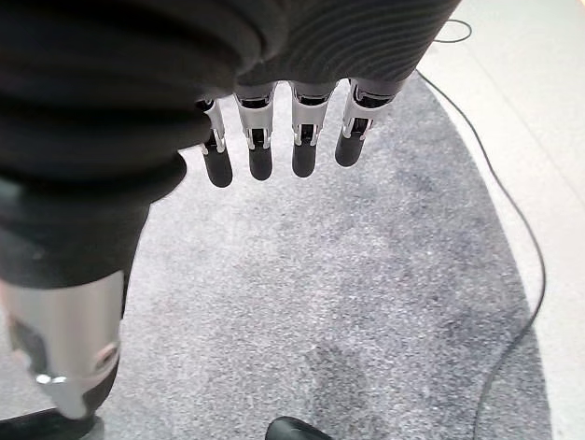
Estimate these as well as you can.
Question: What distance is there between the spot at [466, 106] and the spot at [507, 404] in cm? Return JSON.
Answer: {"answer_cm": 73.7}

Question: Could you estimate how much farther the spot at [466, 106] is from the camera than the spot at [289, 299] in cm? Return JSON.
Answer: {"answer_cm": 26.9}

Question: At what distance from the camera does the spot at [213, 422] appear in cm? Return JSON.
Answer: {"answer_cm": 48.1}

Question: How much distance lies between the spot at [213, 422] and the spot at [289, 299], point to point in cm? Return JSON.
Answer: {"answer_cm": 25.1}

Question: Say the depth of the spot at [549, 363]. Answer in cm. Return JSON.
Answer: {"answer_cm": 47.6}

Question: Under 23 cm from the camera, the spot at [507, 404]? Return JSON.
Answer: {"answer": false}

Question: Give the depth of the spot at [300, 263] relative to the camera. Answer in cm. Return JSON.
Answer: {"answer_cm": 62.7}

